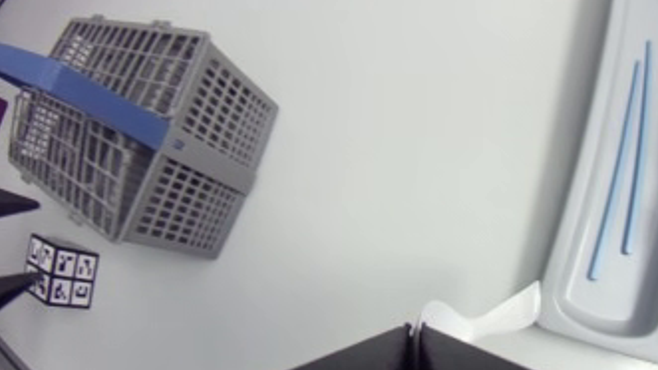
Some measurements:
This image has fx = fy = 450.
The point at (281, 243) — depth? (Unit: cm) 35.7 cm.
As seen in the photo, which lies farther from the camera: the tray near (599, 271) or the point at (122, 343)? The point at (122, 343) lies farther out.
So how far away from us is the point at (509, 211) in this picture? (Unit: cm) Roughly 29.8 cm.
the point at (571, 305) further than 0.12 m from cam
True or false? True.
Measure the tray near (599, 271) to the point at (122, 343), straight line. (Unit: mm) They're about 427 mm apart.
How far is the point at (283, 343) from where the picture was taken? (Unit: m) It's roughly 0.336 m from the lens.
